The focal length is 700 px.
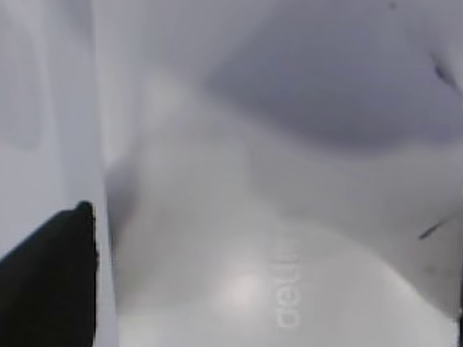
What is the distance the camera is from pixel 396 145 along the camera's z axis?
11.3 centimetres

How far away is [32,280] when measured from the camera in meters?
0.10

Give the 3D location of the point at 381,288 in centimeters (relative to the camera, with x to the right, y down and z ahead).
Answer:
(2.6, 2.0, 12.3)

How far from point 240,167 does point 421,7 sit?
39mm

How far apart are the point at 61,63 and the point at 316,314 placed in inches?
2.83

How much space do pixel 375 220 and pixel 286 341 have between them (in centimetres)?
2.9

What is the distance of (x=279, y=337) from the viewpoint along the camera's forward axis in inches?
5.08

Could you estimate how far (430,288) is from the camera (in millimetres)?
123

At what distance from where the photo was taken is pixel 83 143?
0.15m

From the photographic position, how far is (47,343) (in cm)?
10.0

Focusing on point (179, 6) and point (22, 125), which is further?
point (22, 125)

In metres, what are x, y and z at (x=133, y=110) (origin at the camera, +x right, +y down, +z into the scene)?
(-0.016, -0.010, 0.114)

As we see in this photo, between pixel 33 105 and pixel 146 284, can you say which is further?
pixel 33 105

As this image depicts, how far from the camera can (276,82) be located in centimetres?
11.1

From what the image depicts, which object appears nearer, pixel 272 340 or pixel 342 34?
pixel 342 34

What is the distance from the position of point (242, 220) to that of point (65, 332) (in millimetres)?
32

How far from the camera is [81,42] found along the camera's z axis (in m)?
0.14
